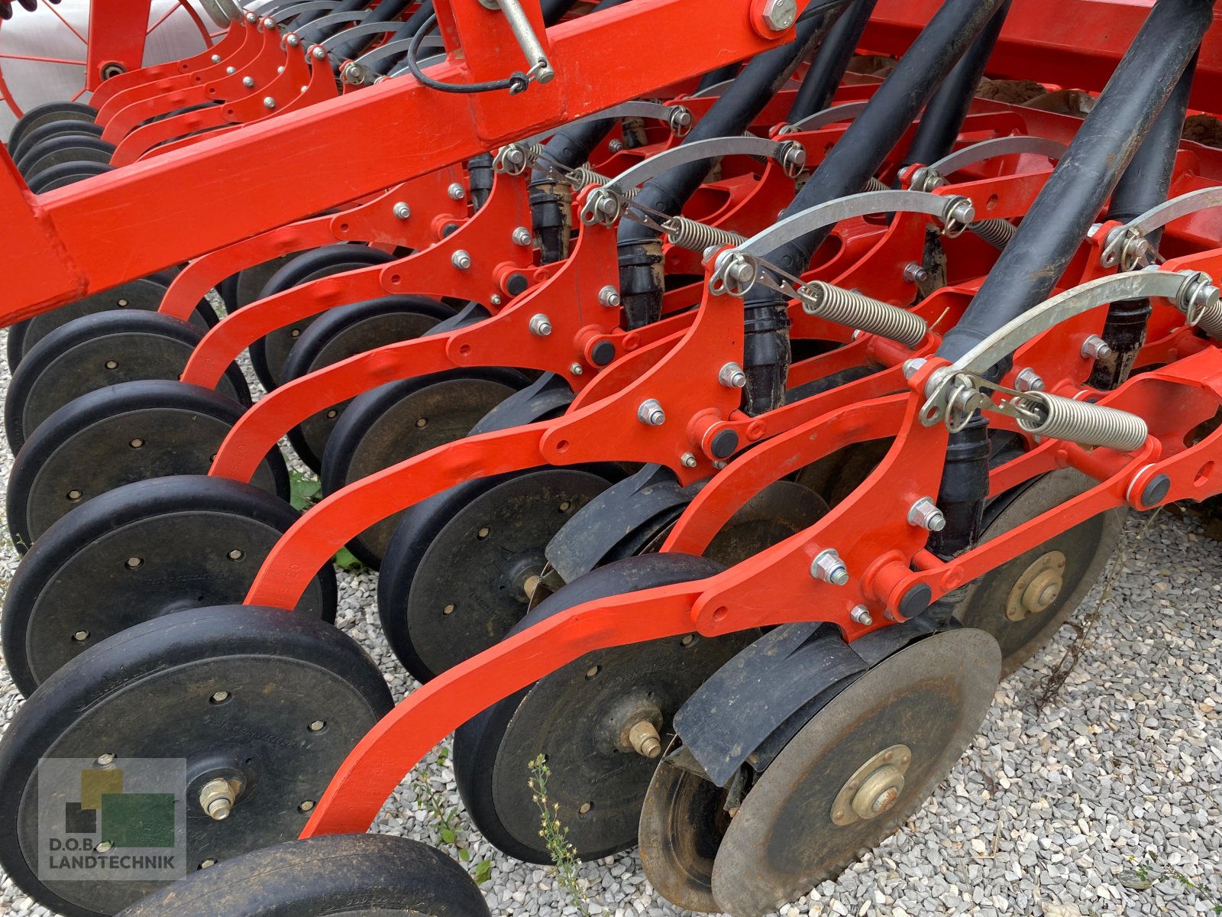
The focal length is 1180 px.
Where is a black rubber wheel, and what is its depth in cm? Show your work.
Location: (586, 723)
Opposite edges: (498, 845), (706, 559)
Size in pixels = √((706 − 498)² + (845 − 559)²) = 354 px
True size ≈ 31.0 cm
Depth = focal length × true size / size in pixels = 1180 × 31.0 / 354 = 103.3 cm
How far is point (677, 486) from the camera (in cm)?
115.6
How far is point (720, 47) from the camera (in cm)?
87.9
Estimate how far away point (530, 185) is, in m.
1.53
